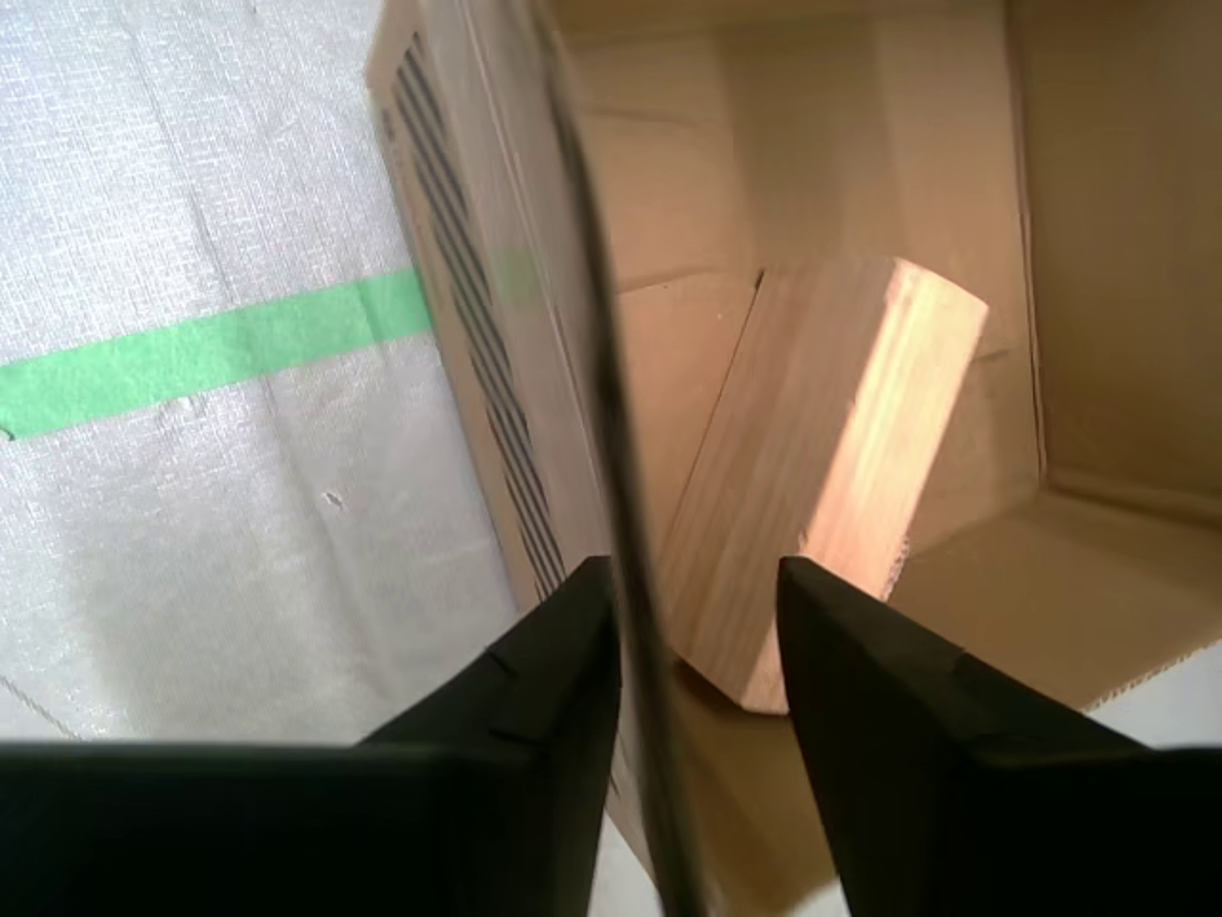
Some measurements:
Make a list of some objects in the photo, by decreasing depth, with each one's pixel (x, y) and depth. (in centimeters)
- cardboard box: [1051, 161]; 27.9 cm
- wooden block: [680, 337]; 24.6 cm
- wooden block: [842, 383]; 19.9 cm
- green tape strip: [65, 388]; 18.8 cm

